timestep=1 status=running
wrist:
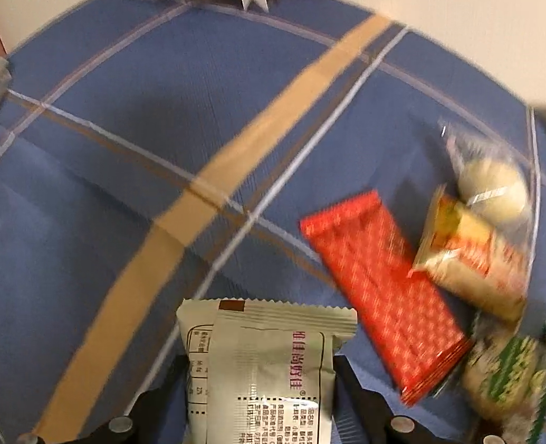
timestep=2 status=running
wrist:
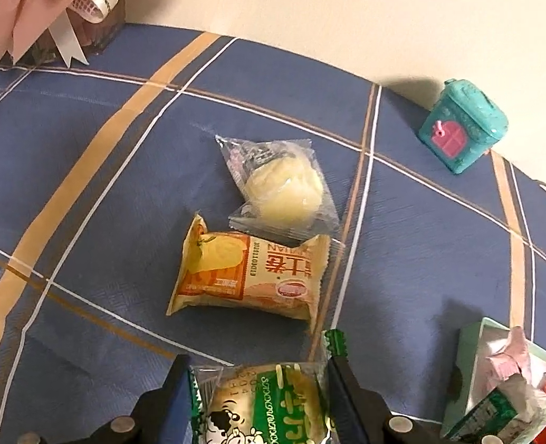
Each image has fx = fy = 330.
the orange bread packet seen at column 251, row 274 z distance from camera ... 0.182 meters
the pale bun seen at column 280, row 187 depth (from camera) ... 0.213 meters
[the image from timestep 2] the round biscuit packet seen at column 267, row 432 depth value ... 0.090 meters
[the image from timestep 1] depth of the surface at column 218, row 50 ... 0.278 meters
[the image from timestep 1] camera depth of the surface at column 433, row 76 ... 0.300 meters
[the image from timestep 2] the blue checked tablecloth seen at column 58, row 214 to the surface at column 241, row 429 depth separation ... 0.125 meters
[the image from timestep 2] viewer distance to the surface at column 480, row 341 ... 0.197 meters
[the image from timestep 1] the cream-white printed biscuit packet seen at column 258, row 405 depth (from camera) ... 0.090 meters
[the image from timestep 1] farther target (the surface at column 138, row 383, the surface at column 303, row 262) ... The surface at column 303, row 262
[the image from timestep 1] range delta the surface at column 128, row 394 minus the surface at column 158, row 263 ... -0.036 meters
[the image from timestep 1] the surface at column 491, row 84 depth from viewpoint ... 0.325 meters
